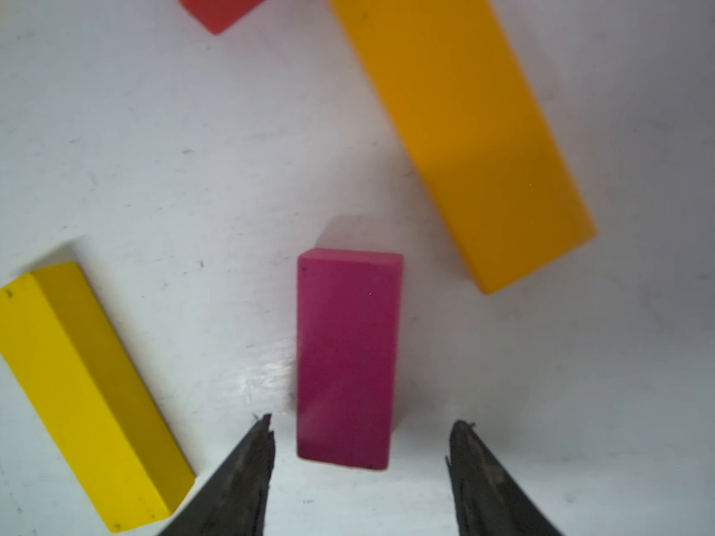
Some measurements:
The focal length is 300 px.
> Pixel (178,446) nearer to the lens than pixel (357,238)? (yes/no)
no
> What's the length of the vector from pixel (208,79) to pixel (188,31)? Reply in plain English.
The distance separating pixel (208,79) and pixel (188,31) is roughly 13 millimeters.
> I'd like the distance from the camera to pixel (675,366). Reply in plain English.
Relative to the camera, pixel (675,366) sits at a depth of 91 millimeters.
